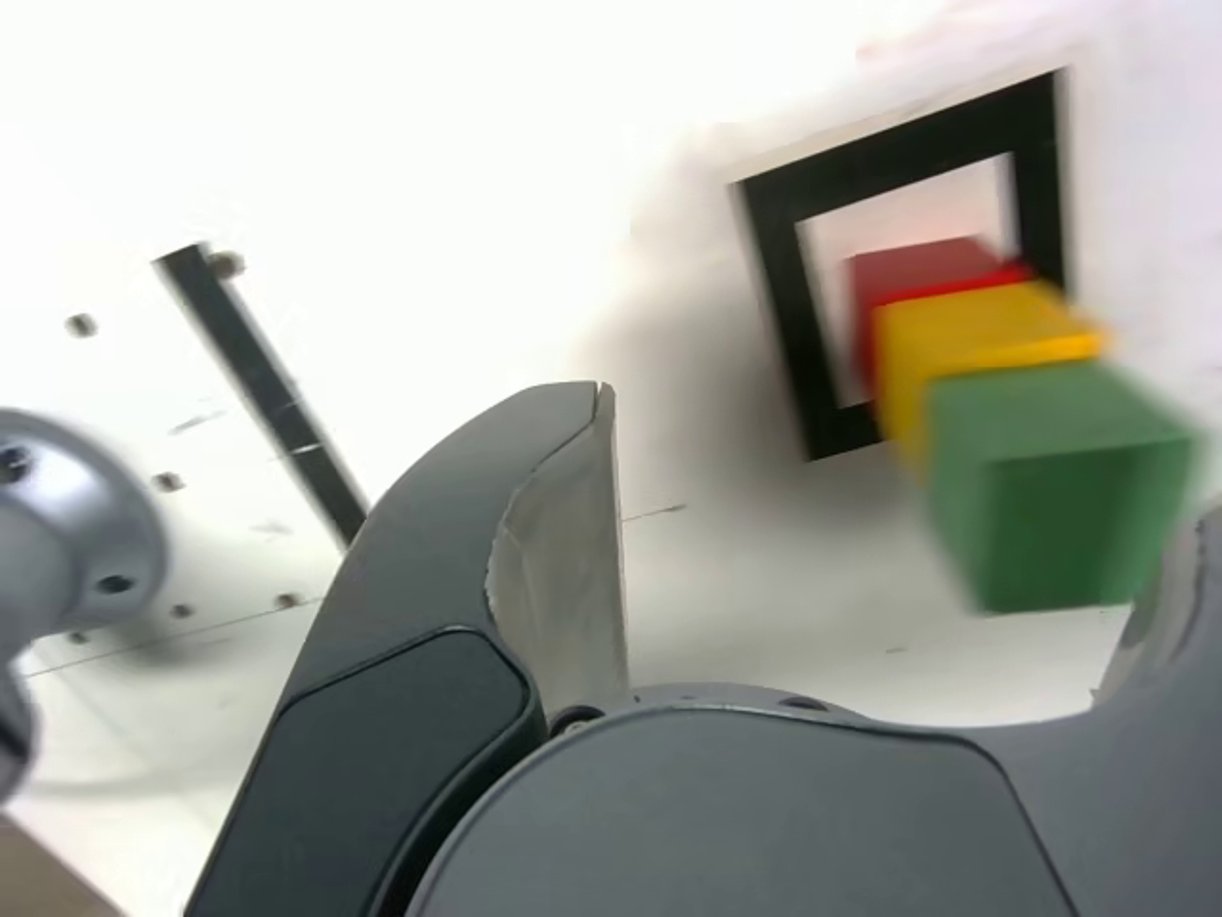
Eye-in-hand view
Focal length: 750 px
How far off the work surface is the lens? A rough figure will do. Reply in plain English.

It's 246 millimeters up.

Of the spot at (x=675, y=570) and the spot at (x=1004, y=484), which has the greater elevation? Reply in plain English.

It's the spot at (x=1004, y=484).

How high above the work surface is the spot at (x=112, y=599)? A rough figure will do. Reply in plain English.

Its height is 19 millimeters.

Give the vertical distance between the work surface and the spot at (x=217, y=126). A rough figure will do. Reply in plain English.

It's 0 millimeters up.

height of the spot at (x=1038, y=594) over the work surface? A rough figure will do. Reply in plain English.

It's 119 millimeters up.

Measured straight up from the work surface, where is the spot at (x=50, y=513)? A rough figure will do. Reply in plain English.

It's 21 millimeters up.

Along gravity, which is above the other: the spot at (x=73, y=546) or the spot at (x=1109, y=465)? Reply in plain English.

The spot at (x=1109, y=465) is higher.

